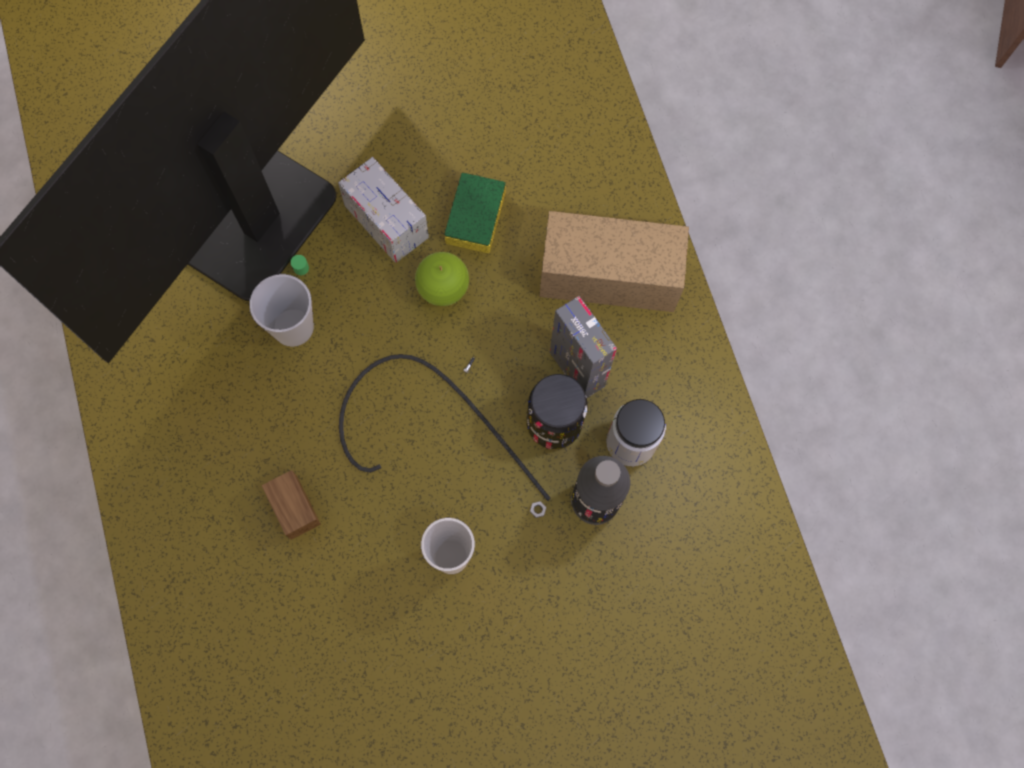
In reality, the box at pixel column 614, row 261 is 0.4 ft wide.
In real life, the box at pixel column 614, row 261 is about 0.6 ft long.
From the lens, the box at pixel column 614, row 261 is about 5.1 ft away.
